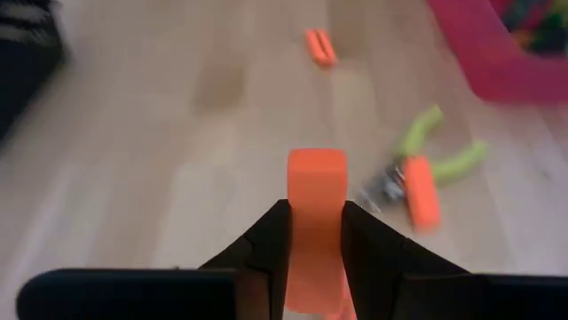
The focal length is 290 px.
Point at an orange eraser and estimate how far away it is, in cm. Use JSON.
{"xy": [421, 196], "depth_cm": 23.4}
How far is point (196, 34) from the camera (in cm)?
34.1
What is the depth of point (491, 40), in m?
0.297
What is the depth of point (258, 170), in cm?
25.5
